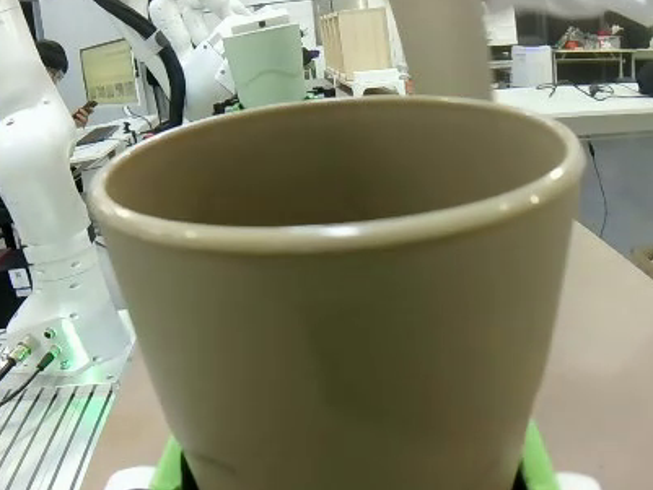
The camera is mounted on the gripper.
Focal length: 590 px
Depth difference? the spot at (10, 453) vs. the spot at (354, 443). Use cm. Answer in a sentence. The depth of the spot at (10, 453) exceeds that of the spot at (354, 443) by 58.3 cm.
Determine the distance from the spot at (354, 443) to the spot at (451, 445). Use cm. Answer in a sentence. The Euclidean distance from the spot at (354, 443) to the spot at (451, 445) measures 1.6 cm.
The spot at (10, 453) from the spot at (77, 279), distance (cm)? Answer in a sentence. Measured in 3D, the distance from the spot at (10, 453) to the spot at (77, 279) is 27.5 cm.
